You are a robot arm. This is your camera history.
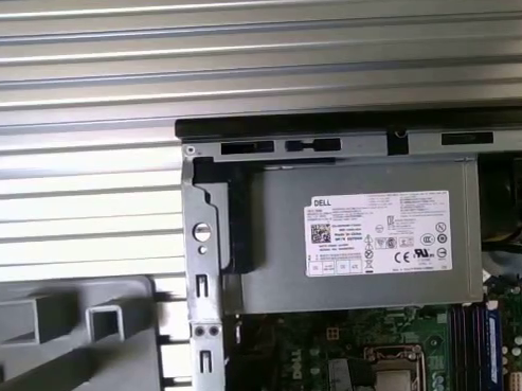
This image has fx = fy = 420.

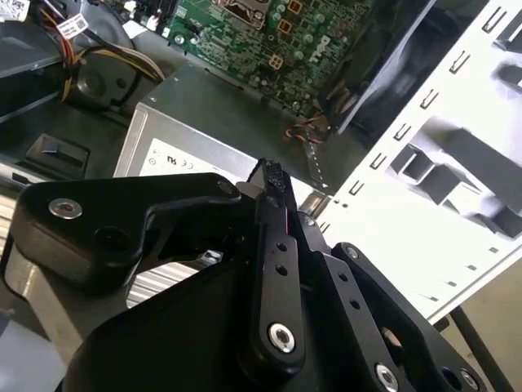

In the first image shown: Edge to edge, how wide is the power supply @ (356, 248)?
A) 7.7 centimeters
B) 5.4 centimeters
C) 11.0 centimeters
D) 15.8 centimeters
A) 7.7 centimeters
